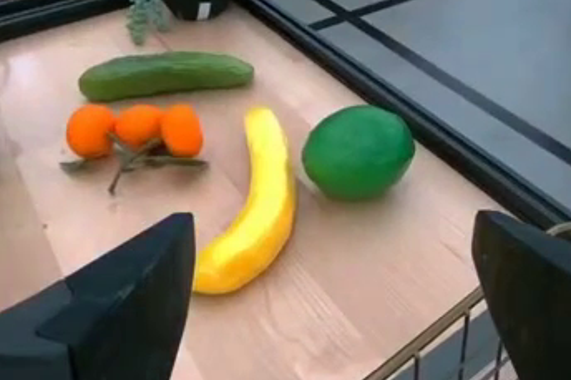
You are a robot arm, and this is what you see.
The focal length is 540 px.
Question: If the green fruit at (x=357, y=153) rolls and bumps the cucumber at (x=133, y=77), does the cucumber get pushed left or right as the camera sees it?
Answer: left

Question: When the cucumber is pulled away from the green fruit at (x=357, y=153), which side of the cucumber goes last, left or right?
Answer: right

Question: If the photo were rotated 90 degrees clockwise, which would be further left: the green fruit at (x=357, y=153) or the cucumber?
Answer: the green fruit

